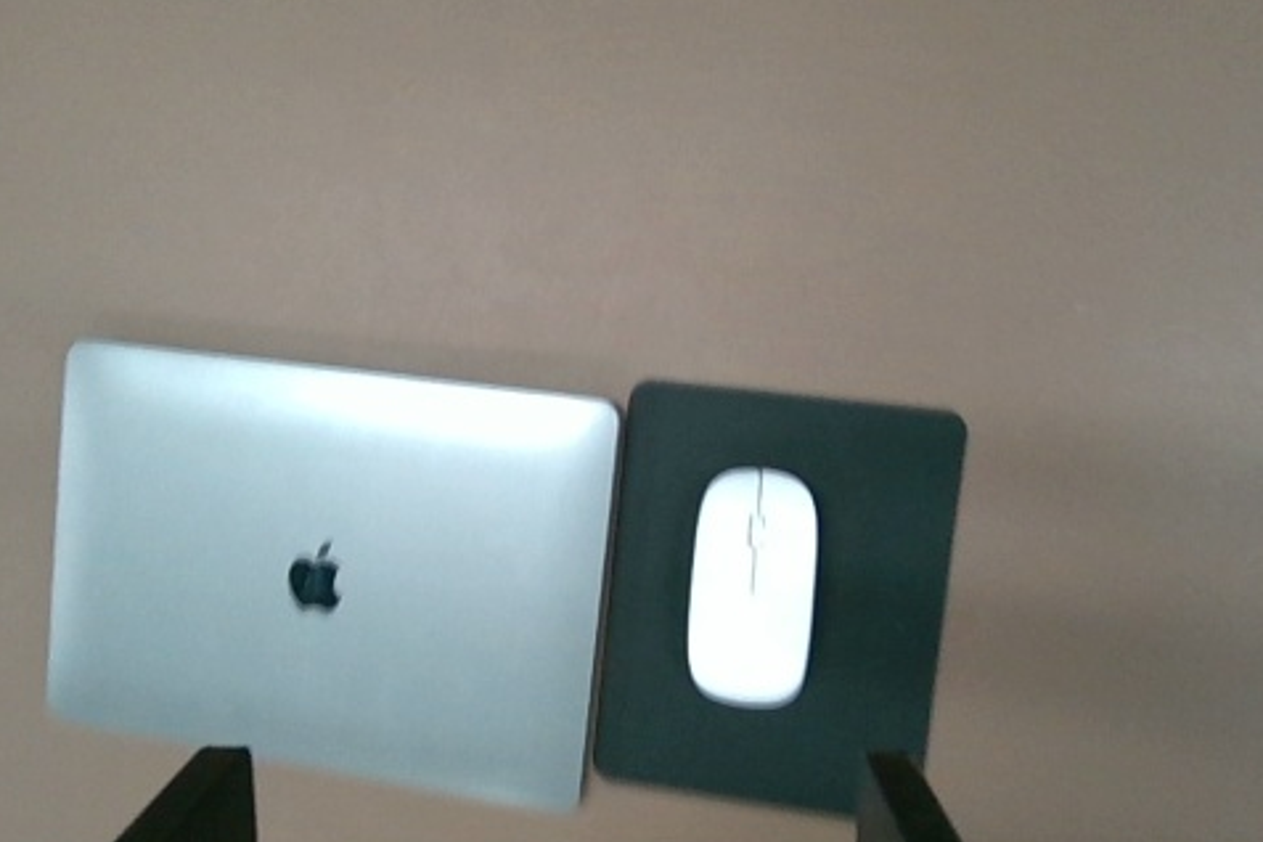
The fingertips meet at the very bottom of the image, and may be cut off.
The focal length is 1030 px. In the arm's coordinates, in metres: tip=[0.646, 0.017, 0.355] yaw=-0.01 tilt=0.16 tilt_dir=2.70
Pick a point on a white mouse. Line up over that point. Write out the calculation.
White mouse: pixel (755, 538)
Going straight down, the gripper lands at: (703, 528)
Gap right in the picture ≈ 0.025 m
Gap up in the picture ≈ -0.005 m
Picture right, in the arm's axes = (cos(yaw), sin(yaw)) = (cos(-0.01), sin(-0.01)) = (1.000, -0.010)
Picture up, in the arm's axes = (-sin(yaw), cos(yaw)) = (0.010, 1.000)
Move = gap right × picture right + gap up × picture up = 0.025 × (1.000, -0.010) + (-0.005) × (0.010, 1.000) = (0.025, -0.005) m
Goal = tip + move = (0.646, 0.017) + (0.025, -0.005) = (0.671, 0.012) m
Distance to move = √(0.025² + (-0.005)²) = 0.025 m
Already lined up (within 0.02 m)? 0.025 ≥ 0.02, so no
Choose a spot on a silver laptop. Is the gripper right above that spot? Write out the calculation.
Silver laptop: pixel (337, 570)
Going straight down, the gripper lands at: (703, 528)
Gap right in the picture ≈ -0.190 m
Gap up in the picture ≈ -0.022 m
Picture right, in the arm's axes = (cos(yaw), sin(yaw)) = (cos(-0.01), sin(-0.01)) = (1.000, -0.010)
Picture up, in the arm's axes = (-sin(yaw), cos(yaw)) = (0.010, 1.000)
Move = gap right × picture right + gap up × picture up = -0.190 × (1.000, -0.010) + (-0.022) × (0.010, 1.000) = (-0.190, -0.020) m
Goal = tip + move = (0.646, 0.017) + (-0.190, -0.020) = (0.456, -0.003) m
Distance to move = √((-0.190)² + (-0.020)²) = 0.191 m
Lined up (within 0.02 m)? 0.191 ≥ 0.02, so no
